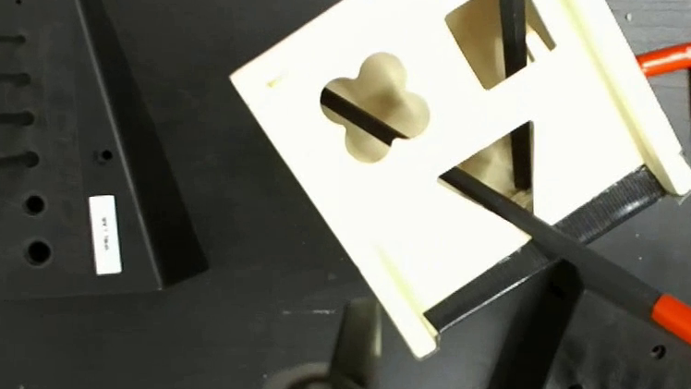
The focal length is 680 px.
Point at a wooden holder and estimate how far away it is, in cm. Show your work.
Location: (392, 215)
Edges: (320, 214), (620, 29)
Size in pixels = sqrt((620 - 320)^2 + (214 - 29)^2) = 352 px
Real size: about 13.8 cm
Depth = focal length * real size / size in pixels = 680 * 13.8 / 352 = 26.7 cm
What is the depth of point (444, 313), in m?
0.293
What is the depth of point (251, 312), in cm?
42.5
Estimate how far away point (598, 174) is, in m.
0.284
